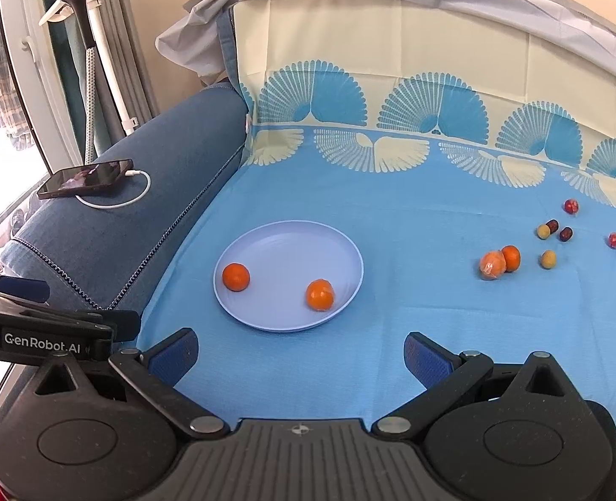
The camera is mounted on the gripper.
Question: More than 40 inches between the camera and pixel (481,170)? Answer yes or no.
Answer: no

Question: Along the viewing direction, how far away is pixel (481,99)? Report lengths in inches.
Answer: about 24.3 inches

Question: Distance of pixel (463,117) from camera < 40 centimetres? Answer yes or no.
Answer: no

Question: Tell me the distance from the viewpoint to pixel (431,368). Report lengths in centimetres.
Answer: about 10.5 centimetres

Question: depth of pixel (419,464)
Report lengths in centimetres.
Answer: about 4.4 centimetres

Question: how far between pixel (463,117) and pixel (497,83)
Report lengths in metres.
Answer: about 0.133 metres

